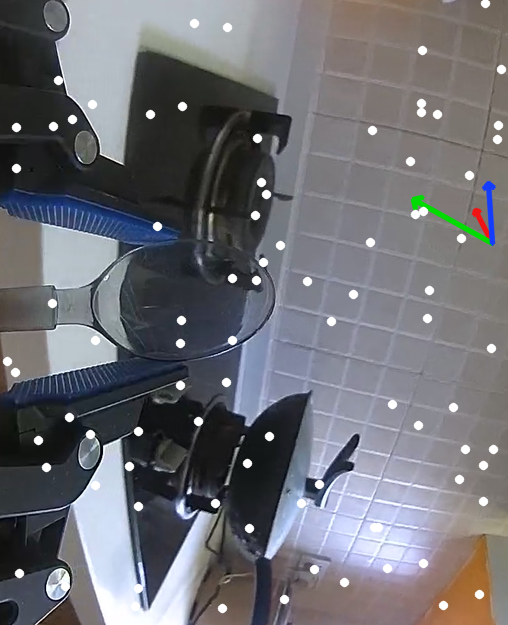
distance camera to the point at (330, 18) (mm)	648
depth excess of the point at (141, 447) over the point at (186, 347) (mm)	336
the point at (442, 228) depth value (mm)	734
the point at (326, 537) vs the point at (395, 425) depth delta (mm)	179
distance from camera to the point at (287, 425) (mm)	627
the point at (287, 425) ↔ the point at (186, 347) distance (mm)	532
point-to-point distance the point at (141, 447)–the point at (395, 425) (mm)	626
